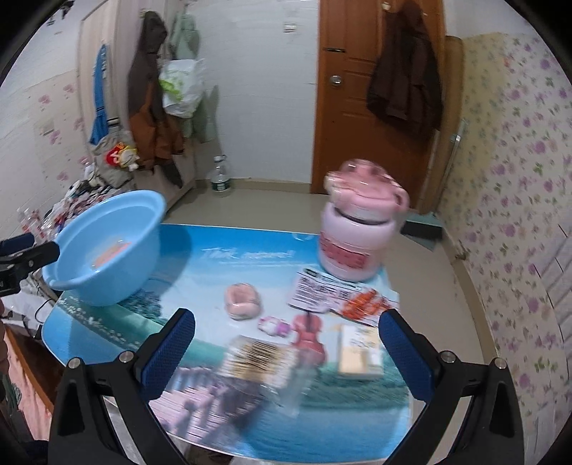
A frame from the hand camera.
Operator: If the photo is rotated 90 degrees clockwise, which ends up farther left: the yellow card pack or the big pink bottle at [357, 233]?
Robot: the yellow card pack
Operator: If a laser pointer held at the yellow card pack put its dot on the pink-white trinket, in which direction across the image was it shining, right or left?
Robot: left
